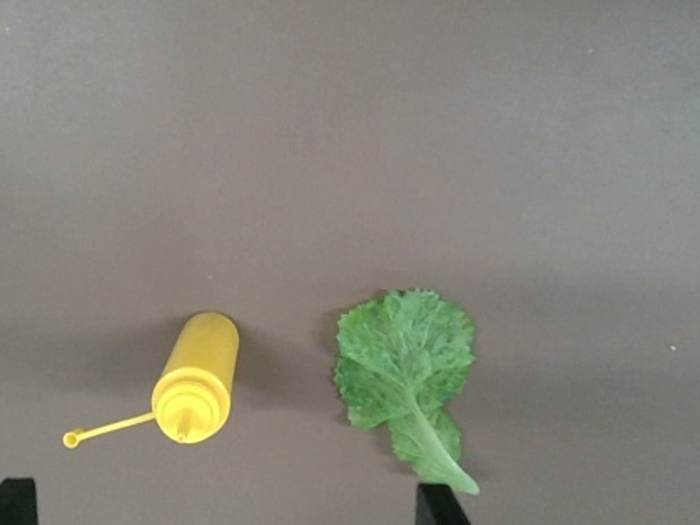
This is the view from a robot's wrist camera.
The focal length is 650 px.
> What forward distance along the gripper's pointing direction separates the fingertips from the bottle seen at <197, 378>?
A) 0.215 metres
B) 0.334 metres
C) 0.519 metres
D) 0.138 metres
A)
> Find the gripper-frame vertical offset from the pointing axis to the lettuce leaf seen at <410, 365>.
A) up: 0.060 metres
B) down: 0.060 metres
B)
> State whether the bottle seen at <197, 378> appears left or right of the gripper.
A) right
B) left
B)
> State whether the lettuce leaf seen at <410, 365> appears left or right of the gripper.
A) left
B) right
B)
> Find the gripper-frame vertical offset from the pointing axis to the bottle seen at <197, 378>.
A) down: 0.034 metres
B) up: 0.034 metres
A)
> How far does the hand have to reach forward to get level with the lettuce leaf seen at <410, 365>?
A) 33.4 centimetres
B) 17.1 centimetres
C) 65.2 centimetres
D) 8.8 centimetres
A)
